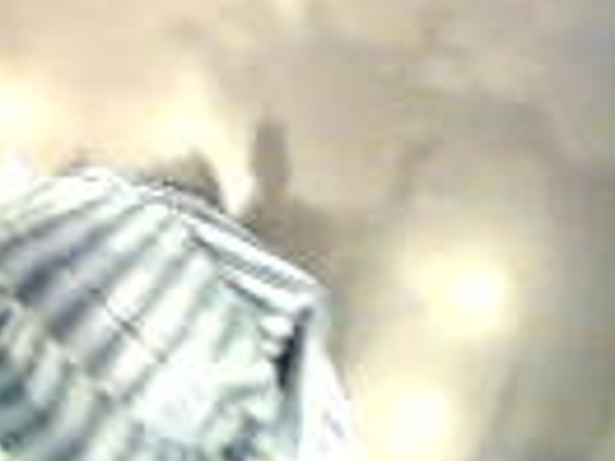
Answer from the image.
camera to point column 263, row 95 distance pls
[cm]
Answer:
17.9cm.
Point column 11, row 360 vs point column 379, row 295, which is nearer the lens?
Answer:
Point column 11, row 360.
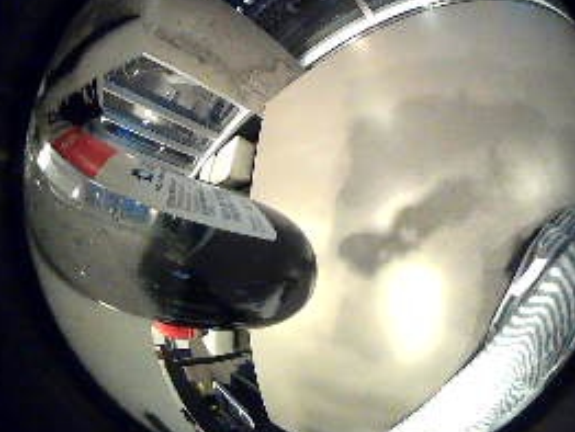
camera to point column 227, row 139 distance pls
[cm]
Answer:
201.3cm.
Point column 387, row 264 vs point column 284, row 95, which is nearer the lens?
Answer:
Point column 387, row 264.
